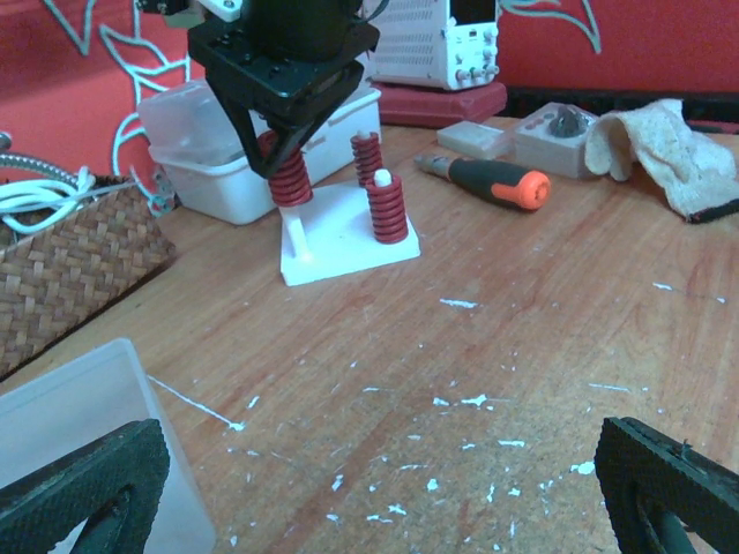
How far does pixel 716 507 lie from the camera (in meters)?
0.062

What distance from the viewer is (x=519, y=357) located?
11.08 inches

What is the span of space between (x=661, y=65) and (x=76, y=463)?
0.707 metres

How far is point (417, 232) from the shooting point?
0.423 meters

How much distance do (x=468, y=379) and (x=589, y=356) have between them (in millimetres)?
75

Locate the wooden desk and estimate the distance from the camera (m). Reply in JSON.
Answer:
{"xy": [520, 335], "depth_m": 0.296}

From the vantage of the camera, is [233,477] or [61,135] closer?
[233,477]

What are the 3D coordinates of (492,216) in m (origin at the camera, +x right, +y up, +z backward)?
(0.108, 0.062, -0.424)

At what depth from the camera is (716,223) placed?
1.172ft

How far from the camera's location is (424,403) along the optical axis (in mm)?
265

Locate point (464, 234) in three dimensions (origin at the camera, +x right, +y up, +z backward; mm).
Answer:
(78, 43, -405)

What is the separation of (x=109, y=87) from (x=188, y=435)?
44.7cm

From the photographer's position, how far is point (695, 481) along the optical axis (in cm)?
6.5

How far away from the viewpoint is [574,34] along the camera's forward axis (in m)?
0.605

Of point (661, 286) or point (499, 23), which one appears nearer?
point (661, 286)

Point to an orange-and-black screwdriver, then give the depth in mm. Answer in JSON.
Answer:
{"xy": [485, 179], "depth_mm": 431}

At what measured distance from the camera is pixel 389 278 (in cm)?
37.1

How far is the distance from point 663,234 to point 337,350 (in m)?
0.273

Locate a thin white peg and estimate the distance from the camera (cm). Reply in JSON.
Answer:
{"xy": [298, 234], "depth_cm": 37.7}

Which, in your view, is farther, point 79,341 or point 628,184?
point 628,184

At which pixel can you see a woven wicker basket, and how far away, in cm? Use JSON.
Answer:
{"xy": [64, 271], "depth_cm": 36.0}
